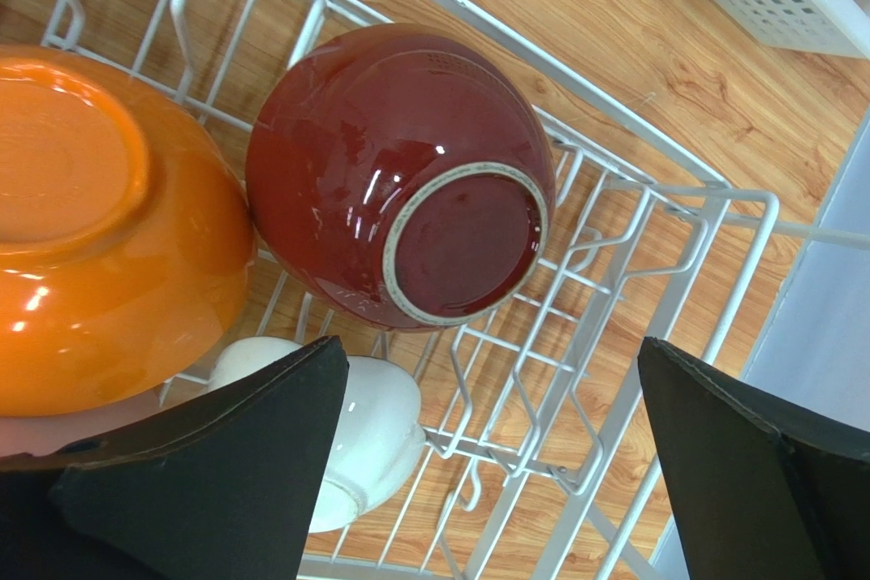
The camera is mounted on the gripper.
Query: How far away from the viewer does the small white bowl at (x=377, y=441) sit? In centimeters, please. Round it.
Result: 19 centimeters
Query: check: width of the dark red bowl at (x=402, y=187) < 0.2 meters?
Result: yes
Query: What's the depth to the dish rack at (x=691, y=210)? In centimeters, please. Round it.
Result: 26 centimeters
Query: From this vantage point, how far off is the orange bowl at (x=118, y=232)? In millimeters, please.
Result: 138 millimeters
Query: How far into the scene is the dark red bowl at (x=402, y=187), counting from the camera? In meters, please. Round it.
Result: 0.15 meters
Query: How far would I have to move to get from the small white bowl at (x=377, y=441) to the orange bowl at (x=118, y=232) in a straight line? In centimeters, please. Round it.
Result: 11 centimeters
